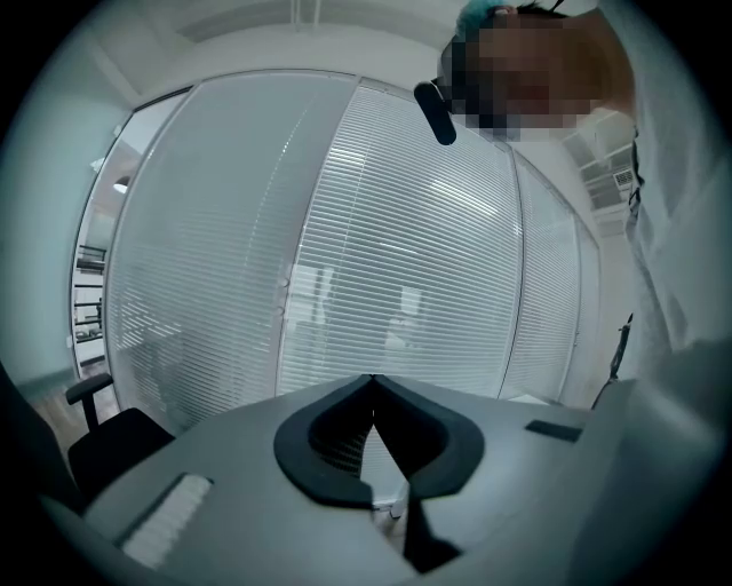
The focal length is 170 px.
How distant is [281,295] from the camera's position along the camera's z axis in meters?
0.541

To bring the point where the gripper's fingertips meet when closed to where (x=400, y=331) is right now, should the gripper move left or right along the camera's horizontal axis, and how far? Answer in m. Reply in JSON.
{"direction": "right", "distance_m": 0.112}

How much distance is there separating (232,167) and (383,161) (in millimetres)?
627

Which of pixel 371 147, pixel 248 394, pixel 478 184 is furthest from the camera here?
pixel 478 184

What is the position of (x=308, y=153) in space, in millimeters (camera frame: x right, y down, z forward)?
(-241, -551, 565)

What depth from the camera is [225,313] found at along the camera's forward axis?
0.501 metres

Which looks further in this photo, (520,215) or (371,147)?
(520,215)

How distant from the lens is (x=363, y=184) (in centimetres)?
61.0

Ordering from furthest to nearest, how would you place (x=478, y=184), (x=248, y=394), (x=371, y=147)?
(x=478, y=184)
(x=371, y=147)
(x=248, y=394)

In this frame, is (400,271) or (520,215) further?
(520,215)

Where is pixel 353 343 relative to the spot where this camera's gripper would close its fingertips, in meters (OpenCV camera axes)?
(-0.059, 0.134, 0.481)

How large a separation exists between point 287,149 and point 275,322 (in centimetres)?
68.3

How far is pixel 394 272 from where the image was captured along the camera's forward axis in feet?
2.042

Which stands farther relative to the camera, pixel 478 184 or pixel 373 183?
pixel 478 184

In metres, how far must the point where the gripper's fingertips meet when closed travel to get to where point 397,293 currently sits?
0.524

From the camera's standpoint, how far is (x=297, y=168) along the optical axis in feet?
1.829

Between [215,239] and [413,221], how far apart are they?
2.474 ft

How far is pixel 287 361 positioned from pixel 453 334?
0.650m

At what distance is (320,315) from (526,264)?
1.088m

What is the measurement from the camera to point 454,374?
663 millimetres

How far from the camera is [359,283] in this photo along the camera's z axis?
1.964ft

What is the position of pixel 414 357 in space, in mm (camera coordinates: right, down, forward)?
(179, 259, 632)

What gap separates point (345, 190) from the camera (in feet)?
1.956

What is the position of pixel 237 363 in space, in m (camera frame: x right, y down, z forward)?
(-0.468, 0.259, 0.503)

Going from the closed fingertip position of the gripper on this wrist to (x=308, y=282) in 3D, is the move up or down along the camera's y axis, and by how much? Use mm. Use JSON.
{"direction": "up", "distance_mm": 83}

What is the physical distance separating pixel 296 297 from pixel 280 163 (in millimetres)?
534

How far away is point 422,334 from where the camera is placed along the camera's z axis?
0.638 meters
